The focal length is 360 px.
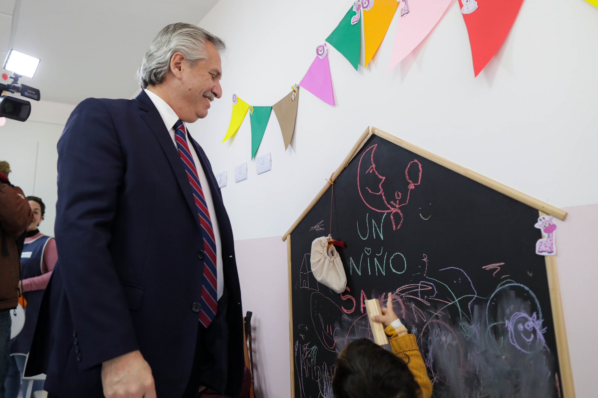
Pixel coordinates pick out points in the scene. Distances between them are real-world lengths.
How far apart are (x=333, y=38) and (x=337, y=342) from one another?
4.31 feet

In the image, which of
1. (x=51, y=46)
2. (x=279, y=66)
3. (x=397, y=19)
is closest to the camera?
(x=397, y=19)

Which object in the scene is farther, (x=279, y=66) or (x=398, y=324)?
(x=279, y=66)

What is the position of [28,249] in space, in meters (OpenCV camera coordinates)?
(-1.80, 0.33, 2.41)

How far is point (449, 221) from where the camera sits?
117 centimetres

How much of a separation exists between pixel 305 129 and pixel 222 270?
3.22 feet

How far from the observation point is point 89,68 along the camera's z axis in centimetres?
356

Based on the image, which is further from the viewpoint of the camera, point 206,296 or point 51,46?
point 51,46

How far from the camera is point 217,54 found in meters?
1.17

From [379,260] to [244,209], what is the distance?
3.73 ft

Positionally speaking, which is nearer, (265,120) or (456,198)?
(456,198)

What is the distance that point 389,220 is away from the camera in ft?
4.40

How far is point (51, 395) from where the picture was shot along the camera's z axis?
29.0 inches

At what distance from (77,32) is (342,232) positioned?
289 cm

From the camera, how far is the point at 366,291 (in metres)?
1.39

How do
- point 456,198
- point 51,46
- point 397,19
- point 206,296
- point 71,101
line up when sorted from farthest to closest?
1. point 71,101
2. point 51,46
3. point 397,19
4. point 456,198
5. point 206,296

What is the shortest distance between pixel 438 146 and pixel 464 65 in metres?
0.27

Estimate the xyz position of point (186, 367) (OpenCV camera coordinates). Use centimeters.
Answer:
(-25, 37, 80)

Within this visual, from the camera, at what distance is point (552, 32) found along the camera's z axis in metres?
0.99

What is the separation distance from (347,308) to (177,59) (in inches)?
42.9

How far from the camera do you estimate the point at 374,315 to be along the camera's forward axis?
122cm

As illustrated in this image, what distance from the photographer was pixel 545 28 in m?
1.00

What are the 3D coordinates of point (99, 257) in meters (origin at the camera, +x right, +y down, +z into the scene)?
(-0.38, 0.11, 0.69)
